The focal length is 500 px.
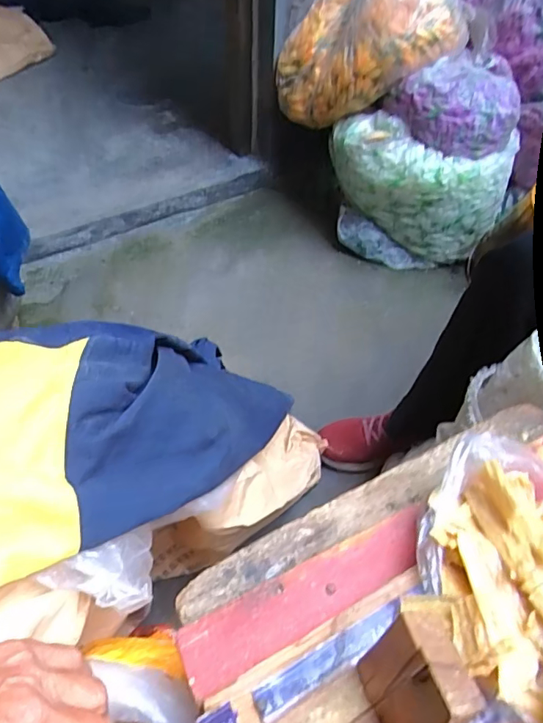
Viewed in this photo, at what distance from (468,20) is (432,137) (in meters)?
0.331

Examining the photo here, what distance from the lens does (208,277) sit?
3.838 ft

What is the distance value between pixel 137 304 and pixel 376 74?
2.315 ft

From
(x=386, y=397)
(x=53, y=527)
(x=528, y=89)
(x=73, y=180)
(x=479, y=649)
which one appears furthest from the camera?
(x=73, y=180)

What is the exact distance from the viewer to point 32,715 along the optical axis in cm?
24.0

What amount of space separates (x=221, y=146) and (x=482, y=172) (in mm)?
742

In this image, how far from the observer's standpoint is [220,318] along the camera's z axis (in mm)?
1094

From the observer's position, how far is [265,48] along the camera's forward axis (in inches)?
52.16

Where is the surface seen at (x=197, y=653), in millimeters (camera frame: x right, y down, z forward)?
(-43, 171, 292)

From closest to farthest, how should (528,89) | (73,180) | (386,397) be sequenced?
(386,397)
(528,89)
(73,180)

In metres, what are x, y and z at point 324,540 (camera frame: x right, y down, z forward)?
(0.037, 0.125, 0.349)

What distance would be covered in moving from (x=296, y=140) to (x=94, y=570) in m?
1.193

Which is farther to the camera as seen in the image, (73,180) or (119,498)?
(73,180)

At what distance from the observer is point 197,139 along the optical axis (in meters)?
1.437

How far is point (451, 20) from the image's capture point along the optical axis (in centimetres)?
102.6

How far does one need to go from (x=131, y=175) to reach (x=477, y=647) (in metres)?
1.313

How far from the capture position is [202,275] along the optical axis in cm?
117.1

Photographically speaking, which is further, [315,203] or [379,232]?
[315,203]

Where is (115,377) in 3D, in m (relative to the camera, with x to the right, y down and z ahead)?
(-0.143, 0.014, 0.459)

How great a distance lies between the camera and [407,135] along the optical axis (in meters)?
1.096

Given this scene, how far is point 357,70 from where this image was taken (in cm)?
105.6

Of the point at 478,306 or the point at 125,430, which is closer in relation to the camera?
the point at 125,430

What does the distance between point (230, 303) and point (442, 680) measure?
3.154 feet
